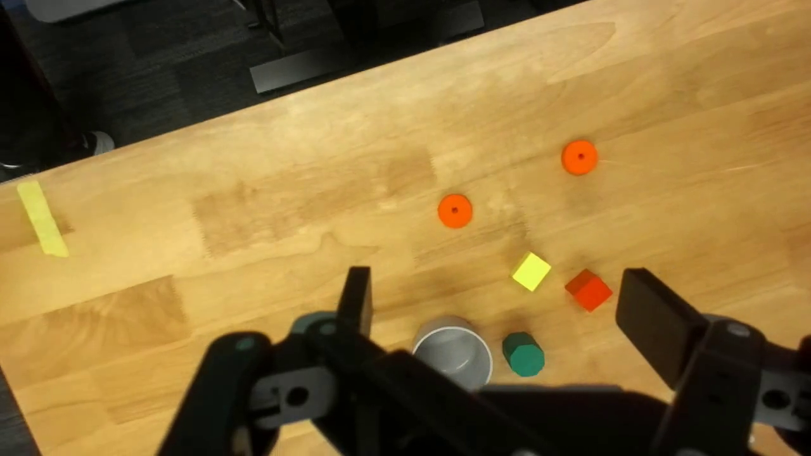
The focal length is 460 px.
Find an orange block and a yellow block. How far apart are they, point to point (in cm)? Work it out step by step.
Orange block: at (587, 287), depth ≈ 49.8 cm
Yellow block: at (52, 242), depth ≈ 51.6 cm
Difference in the image plane ≈ 58.9 cm
Depth difference = 51.6 − 49.8 = 1.8 cm
Straight-line distance = √(difference in the image plane² + depth difference²) = √(58.9² + 1.8²) = 58.9 cm
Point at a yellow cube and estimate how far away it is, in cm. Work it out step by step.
Pixel: (533, 268)
Opposite edges: (522, 284), (540, 258)
Size in the image = √((540 − 522)² + (284 − 258)²) = 32 px
Actual size ≈ 3.4 cm
Depth = focal length × actual size ÷ size in the image = 460 × 3.4 ÷ 32 = 48.9 cm
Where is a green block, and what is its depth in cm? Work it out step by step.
Pixel: (522, 350)
Opposite edges: (512, 333), (534, 374)
Size in the image = √((534 − 512)² + (374 − 333)²) = 47 px
Actual size ≈ 4.9 cm
Depth = focal length × actual size ÷ size in the image = 460 × 4.9 ÷ 47 = 48.0 cm
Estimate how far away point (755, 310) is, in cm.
53.8
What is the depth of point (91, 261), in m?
0.521
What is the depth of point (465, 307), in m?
0.534
